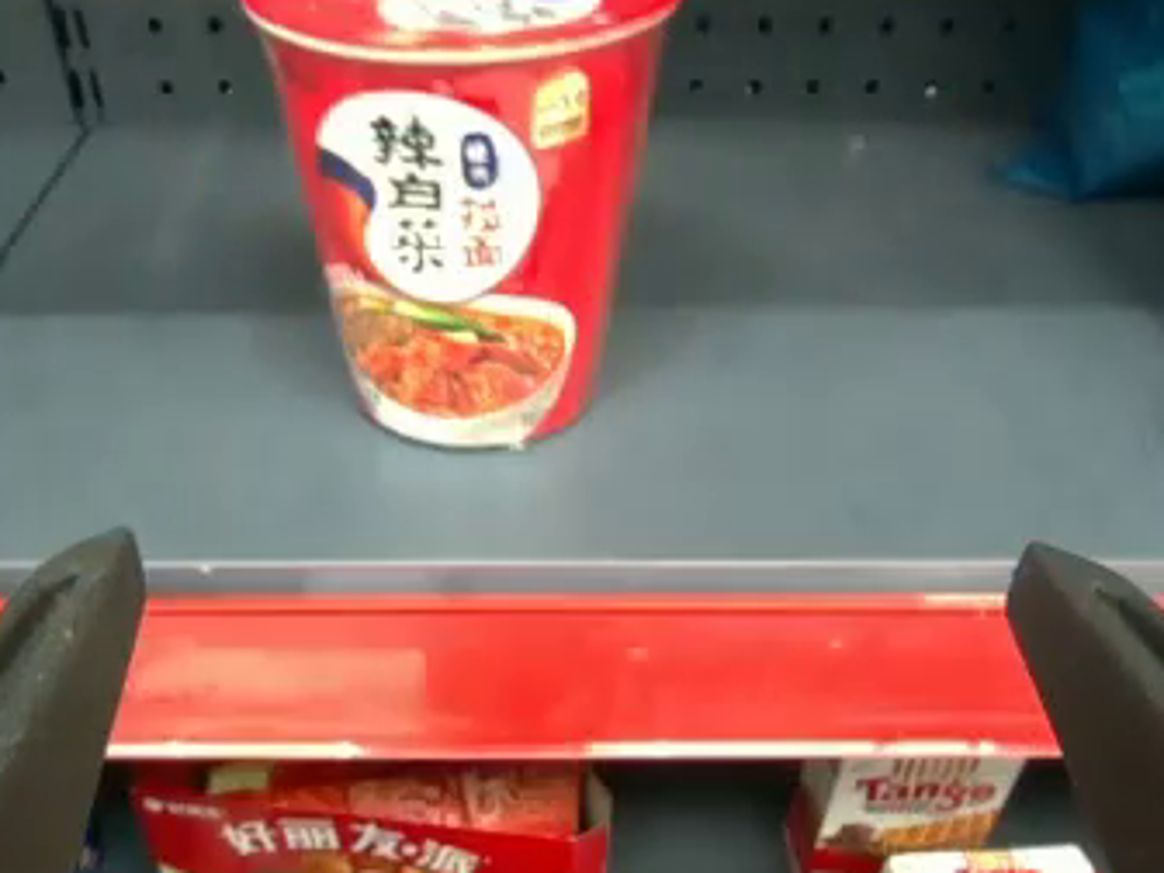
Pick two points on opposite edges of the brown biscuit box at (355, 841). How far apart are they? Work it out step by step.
Real size ≈ 24.9 cm
Edge pixels: (150, 841), (607, 841)
Size in pixels = 607 − 150 = 457 px
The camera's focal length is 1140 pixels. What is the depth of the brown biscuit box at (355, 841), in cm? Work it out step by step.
Depth = focal length × real size ÷ size in pixels = 1140 × 24.9 ÷ 457 = 62.1 cm
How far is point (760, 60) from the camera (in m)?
0.480
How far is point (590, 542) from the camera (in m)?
0.283
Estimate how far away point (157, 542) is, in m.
0.284
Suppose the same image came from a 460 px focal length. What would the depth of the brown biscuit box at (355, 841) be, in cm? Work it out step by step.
Depth = focal length × real size ÷ size in pixels = 460 × 24.9 ÷ 457 = 25.1 cm
